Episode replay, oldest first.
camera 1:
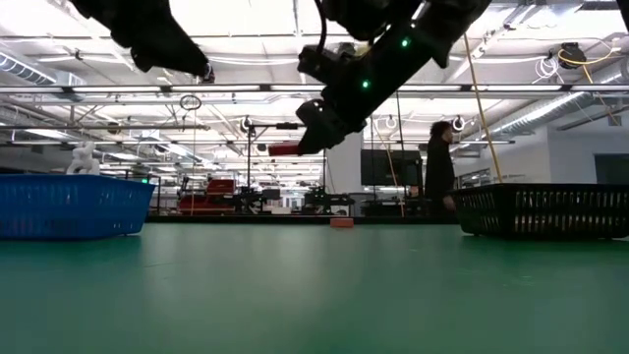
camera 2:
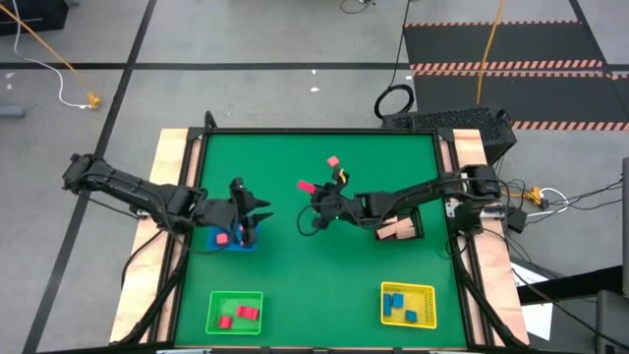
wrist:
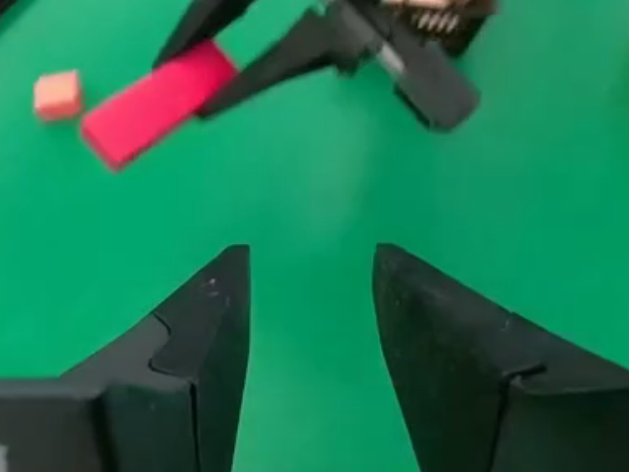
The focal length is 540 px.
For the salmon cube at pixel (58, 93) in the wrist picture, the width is 0.036 metres.
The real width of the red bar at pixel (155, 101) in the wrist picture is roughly 0.025 metres.
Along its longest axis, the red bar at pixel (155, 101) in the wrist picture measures 0.073 metres.
